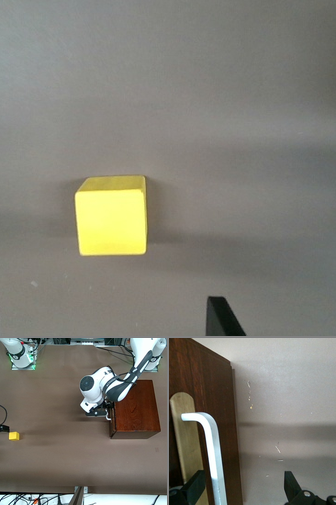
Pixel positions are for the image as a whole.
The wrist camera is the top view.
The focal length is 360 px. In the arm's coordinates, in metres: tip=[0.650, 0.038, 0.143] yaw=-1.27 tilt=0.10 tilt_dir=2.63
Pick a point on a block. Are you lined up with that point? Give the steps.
Block: pixel (111, 215)
Where the gripper would land: (122, 233)
Offset right in the picture ≈ -0.007 m
Offset up in the picture ≈ 0.014 m
Picture right, in the arm's axes = (cos(yaw), sin(yaw)) = (cos(-1.27), sin(-1.27)) = (0.296, -0.955)
Picture up, in the arm's axes = (-sin(yaw), cos(yaw)) = (0.955, 0.296)
Move = offset right × picture right + offset up × picture up = -0.007 × (0.296, -0.955) + 0.014 × (0.955, 0.296) = (0.011, 0.011) m
Target = tip + move = (0.650, 0.038) + (0.011, 0.011) = (0.661, 0.049) m
Distance to move = √(0.011² + 0.011²) = 0.016 m
Lined up (within 0.02 m)? 0.016 < 0.02, so yes
